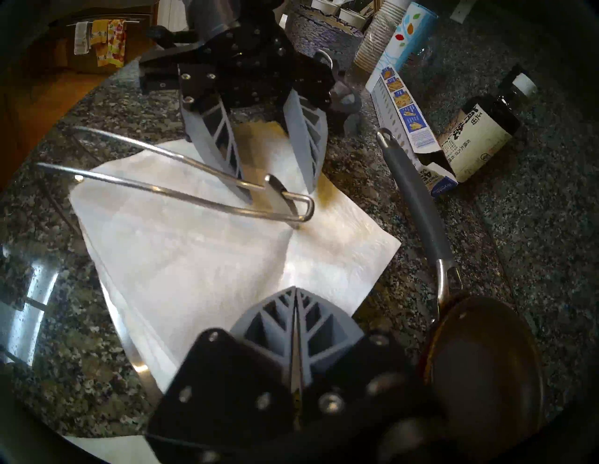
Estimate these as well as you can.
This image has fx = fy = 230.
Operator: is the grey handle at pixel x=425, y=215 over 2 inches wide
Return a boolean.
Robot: False
